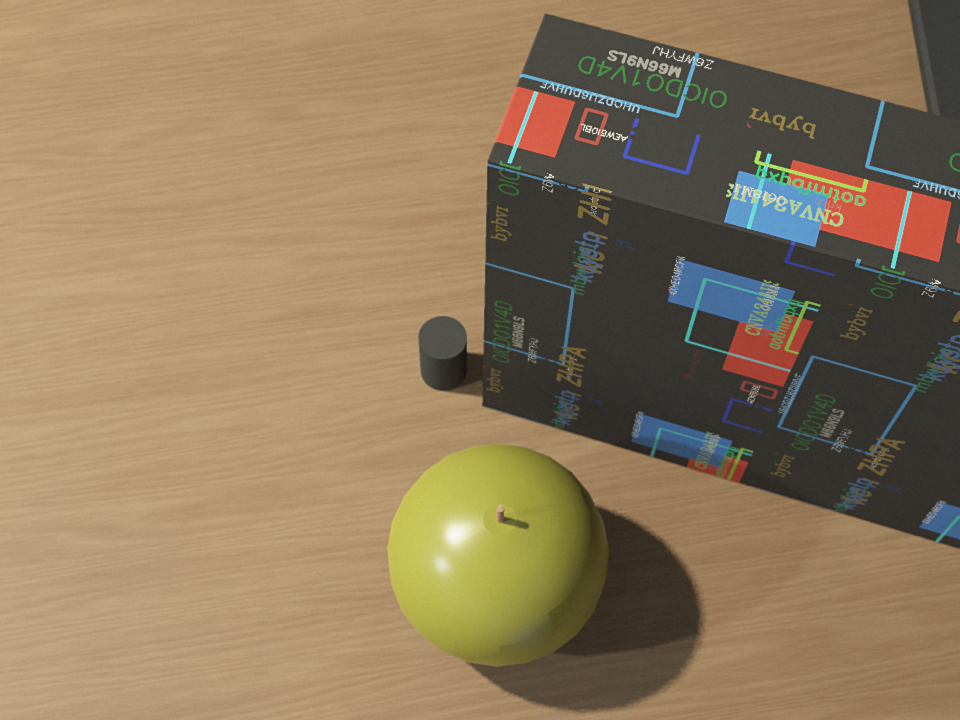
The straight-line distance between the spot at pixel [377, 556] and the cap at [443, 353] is 3 inches.
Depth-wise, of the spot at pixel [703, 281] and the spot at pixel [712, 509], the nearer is the spot at pixel [703, 281].
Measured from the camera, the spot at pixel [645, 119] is 17 inches away.
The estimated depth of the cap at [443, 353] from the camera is 22 inches.
